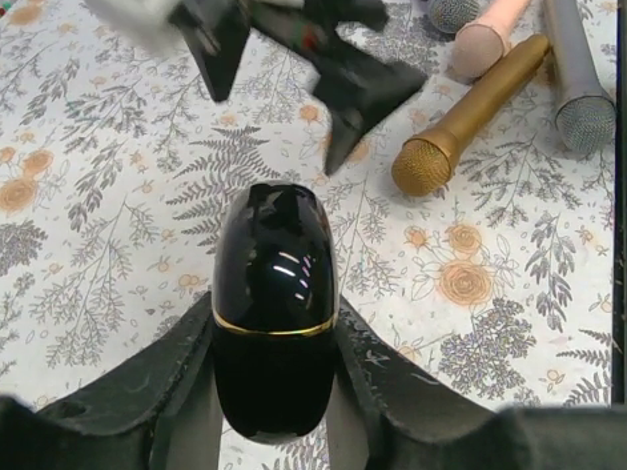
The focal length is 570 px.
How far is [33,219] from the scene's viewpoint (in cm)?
50.8

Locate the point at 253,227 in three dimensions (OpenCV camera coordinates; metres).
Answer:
(-0.011, -0.001, 0.106)

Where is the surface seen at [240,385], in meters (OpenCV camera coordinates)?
(-0.013, 0.026, 0.098)

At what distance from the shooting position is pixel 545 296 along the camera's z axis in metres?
0.446

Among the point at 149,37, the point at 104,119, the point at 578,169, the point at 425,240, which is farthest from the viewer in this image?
the point at 104,119

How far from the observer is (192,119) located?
568mm

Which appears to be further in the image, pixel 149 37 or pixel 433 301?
pixel 433 301

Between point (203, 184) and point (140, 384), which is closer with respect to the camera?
point (140, 384)

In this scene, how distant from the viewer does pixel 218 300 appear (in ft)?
0.330

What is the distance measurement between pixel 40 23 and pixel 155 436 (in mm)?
739

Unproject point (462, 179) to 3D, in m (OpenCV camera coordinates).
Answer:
(0.131, -0.049, 0.512)

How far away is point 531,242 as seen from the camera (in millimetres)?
473

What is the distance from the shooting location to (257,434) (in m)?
0.102

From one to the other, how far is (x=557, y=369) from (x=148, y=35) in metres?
0.357

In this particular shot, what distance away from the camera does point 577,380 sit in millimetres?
409

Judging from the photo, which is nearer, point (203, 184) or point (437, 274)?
point (437, 274)

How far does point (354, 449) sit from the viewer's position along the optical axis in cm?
8.5

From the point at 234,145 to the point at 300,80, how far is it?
10.7 centimetres

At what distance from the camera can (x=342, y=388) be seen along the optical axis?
100 mm

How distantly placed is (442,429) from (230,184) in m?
0.466

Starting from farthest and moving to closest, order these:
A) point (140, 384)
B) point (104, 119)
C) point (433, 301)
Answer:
point (104, 119)
point (433, 301)
point (140, 384)

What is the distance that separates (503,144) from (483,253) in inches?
4.80
